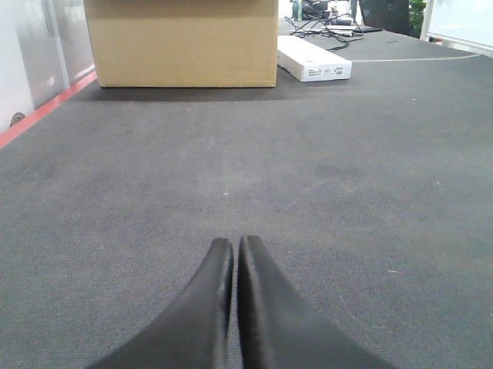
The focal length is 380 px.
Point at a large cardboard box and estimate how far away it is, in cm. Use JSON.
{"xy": [149, 42], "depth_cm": 92.3}
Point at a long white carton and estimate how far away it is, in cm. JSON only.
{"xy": [310, 63], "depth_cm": 102.6}
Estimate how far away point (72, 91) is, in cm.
97.8
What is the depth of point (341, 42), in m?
1.663
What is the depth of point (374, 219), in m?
0.426
